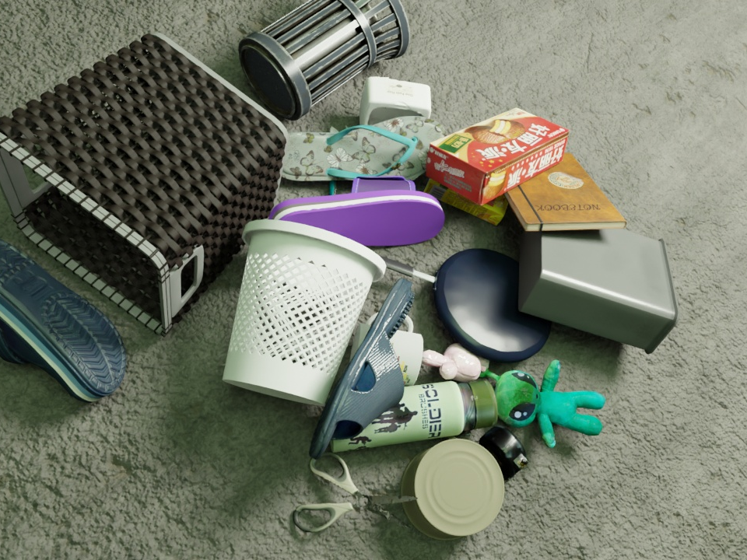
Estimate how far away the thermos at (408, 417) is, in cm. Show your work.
Edge pixels: (331, 442), (498, 420)
True span parallel to the image plane ≈ 23.1 cm
Apparent span = √((498 − 331)² + (442 − 420)²) = 168 px
Focal length ≈ 710 px
Depth = focal length × true span ÷ apparent span = 710 × 23.1 ÷ 168 = 97.6 cm
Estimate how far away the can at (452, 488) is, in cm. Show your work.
Edge pixels: (399, 491), (504, 491)
True span parallel to the image plane ≈ 14.2 cm
Apparent span = 504 − 399 = 105 px
Depth = focal length × true span ÷ apparent span = 710 × 14.2 ÷ 105 = 96.0 cm
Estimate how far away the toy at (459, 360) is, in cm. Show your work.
Edge pixels: (426, 349), (476, 379)
True span parallel to the image plane ≈ 8.5 cm
Apparent span = √((476 − 426)² + (379 − 349)²) = 58 px
Depth = focal length × true span ÷ apparent span = 710 × 8.5 ÷ 58 = 104.1 cm
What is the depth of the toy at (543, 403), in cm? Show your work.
Edge pixels: (496, 403), (605, 403)
True span parallel to the image plane ≈ 16.0 cm
Apparent span = 605 − 496 = 109 px
Depth = focal length × true span ÷ apparent span = 710 × 16.0 ÷ 109 = 104.2 cm
